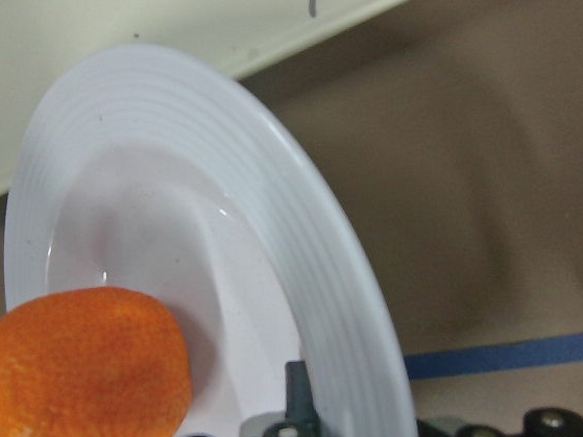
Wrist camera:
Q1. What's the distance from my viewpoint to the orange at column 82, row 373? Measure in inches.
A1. I'd estimate 5.8 in.

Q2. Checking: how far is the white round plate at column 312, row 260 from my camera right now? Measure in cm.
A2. Roughly 11.0 cm.

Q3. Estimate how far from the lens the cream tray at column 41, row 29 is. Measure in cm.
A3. 21.3 cm or so.

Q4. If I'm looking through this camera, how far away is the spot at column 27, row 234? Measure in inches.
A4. The spot at column 27, row 234 sits about 7.9 in away.

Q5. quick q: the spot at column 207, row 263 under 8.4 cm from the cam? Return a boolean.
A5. false

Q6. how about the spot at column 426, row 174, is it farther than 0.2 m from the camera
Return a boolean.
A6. false

